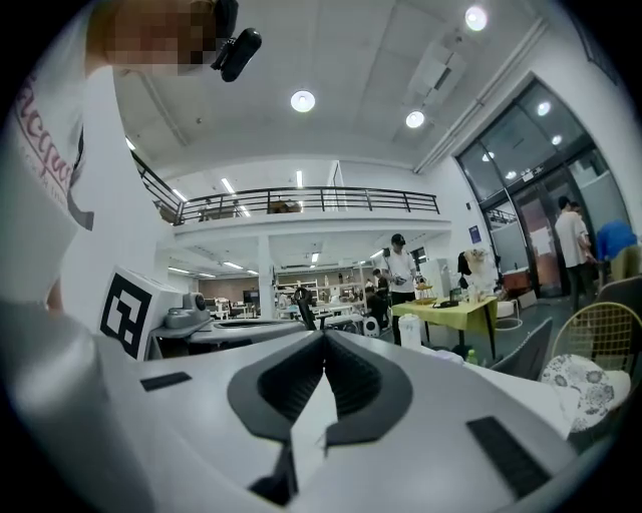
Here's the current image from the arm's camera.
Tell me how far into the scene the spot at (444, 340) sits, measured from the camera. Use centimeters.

189 cm.

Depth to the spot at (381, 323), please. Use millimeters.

3375 mm.

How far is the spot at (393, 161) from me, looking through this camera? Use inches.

180 in.

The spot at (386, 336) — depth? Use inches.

113 in.

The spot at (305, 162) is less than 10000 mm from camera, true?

Yep.

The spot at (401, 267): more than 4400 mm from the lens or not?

Nope.

